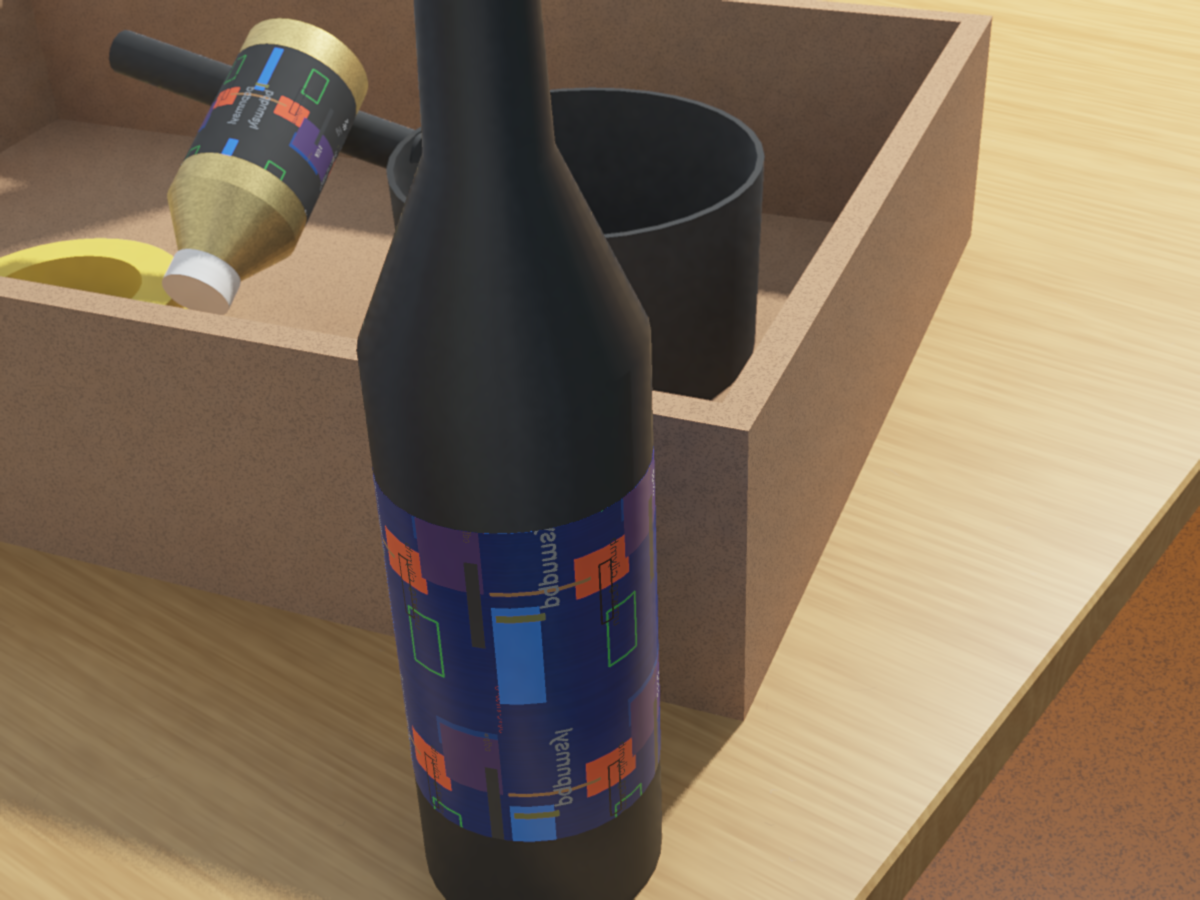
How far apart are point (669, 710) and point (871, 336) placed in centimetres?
18.4

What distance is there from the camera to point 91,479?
628mm

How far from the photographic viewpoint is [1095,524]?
65.3 centimetres

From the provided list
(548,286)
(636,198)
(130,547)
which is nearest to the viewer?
(548,286)

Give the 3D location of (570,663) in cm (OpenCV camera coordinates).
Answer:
(-0.8, 5.7, 43.6)

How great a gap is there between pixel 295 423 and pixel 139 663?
11.4 cm

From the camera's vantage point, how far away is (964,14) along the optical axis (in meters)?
0.809

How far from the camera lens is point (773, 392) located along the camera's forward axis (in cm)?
52.0

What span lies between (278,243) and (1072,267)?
1.329 feet

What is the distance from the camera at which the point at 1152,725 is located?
1.809 meters

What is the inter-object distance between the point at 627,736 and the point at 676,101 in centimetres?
41.2

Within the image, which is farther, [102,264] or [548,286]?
[102,264]

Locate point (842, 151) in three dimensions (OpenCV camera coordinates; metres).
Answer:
(0.128, -0.158, 0.861)

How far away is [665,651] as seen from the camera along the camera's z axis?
56.2 cm

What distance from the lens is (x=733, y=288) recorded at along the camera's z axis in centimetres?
71.7

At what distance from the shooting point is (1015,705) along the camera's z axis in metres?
0.570

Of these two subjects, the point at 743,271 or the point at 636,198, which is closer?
the point at 743,271

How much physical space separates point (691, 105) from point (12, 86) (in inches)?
18.51

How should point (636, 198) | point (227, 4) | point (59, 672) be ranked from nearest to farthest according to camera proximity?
point (59, 672) < point (636, 198) < point (227, 4)

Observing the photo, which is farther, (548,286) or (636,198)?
(636,198)

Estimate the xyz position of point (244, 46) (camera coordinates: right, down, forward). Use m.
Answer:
(-0.159, -0.181, 0.730)

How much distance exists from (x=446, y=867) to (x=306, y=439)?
6.41 inches

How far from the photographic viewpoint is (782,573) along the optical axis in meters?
0.581
